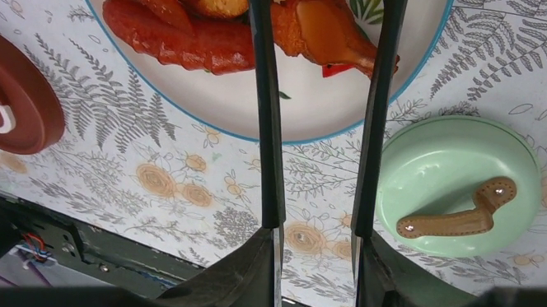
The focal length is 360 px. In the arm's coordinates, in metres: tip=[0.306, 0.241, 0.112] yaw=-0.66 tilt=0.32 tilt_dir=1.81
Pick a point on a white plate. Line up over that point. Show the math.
White plate: at (322, 109)
Spot straight below the gripper: (354, 125)
Gap right in the picture ≈ -0.023 m
Gap up in the picture ≈ 0.001 m
Picture right, in the arm's axes = (cos(yaw), sin(yaw)) = (cos(-0.66), sin(-0.66)) = (0.790, -0.613)
Picture up, in the arm's axes = (-sin(yaw), cos(yaw)) = (0.613, 0.790)
Move = gap right × picture right + gap up × picture up = -0.023 × (0.790, -0.613) + 0.001 × (0.613, 0.790) = (-0.018, 0.015) m
Target = tip + move = (0.306, 0.241) + (-0.018, 0.015) = (0.288, 0.256) m
Distance to move = √((-0.018)² + 0.015²) = 0.023 m
Already lined up (within 0.02 m)? 0.023 ≥ 0.02, so no
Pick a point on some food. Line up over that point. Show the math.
Food: at (215, 51)
Spot straight below the gripper: (354, 125)
Gap right in the picture ≈ -0.076 m
Gap up in the picture ≈ 0.042 m
Picture right, in the arm's axes = (cos(yaw), sin(yaw)) = (cos(-0.66), sin(-0.66)) = (0.790, -0.613)
Picture up, in the arm's axes = (-sin(yaw), cos(yaw)) = (0.613, 0.790)
Move = gap right × picture right + gap up × picture up = -0.076 × (0.790, -0.613) + 0.042 × (0.613, 0.790) = (-0.034, 0.080) m
Target = tip + move = (0.306, 0.241) + (-0.034, 0.080) = (0.272, 0.321) m
Distance to move = √((-0.034)² + 0.080²) = 0.087 m
Already lined up (within 0.02 m)? 0.087 ≥ 0.02, so no
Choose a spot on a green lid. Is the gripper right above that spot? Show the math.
Green lid: at (453, 151)
Spot straight below the gripper: (354, 125)
Gap right in the picture ≈ 0.059 m
Gap up in the picture ≈ -0.010 m
Picture right, in the arm's axes = (cos(yaw), sin(yaw)) = (cos(-0.66), sin(-0.66)) = (0.790, -0.613)
Picture up, in the arm's axes = (-sin(yaw), cos(yaw)) = (0.613, 0.790)
Move = gap right × picture right + gap up × picture up = 0.059 × (0.790, -0.613) + (-0.010) × (0.613, 0.790) = (0.040, -0.044) m
Target = tip + move = (0.306, 0.241) + (0.040, -0.044) = (0.346, 0.197) m
Distance to move = √(0.040² + (-0.044)²) = 0.059 m
Lined up (within 0.02 m)? 0.059 ≥ 0.02, so no
